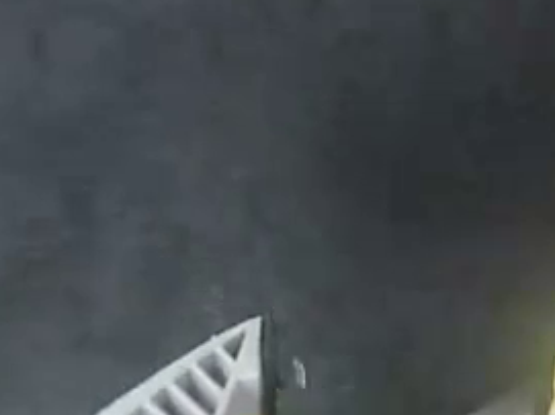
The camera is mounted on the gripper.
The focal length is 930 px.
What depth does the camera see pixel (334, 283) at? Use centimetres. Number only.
15.5
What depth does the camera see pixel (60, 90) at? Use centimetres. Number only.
15.1
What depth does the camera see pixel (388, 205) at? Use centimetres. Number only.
15.2
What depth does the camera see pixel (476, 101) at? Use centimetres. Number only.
14.7
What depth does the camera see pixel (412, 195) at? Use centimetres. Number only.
15.1
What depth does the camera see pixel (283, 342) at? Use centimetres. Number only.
15.9
